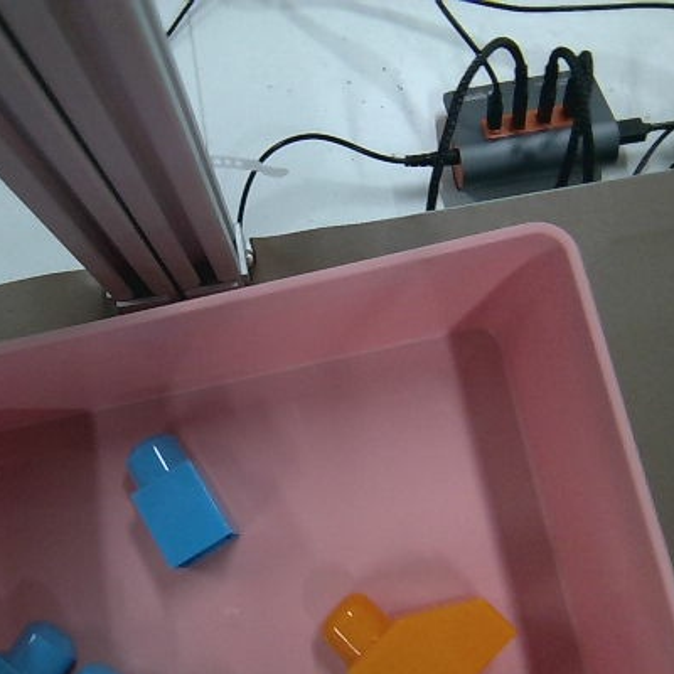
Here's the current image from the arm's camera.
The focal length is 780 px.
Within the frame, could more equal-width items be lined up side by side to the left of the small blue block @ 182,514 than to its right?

No.

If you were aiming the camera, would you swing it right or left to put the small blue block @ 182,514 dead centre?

Left.

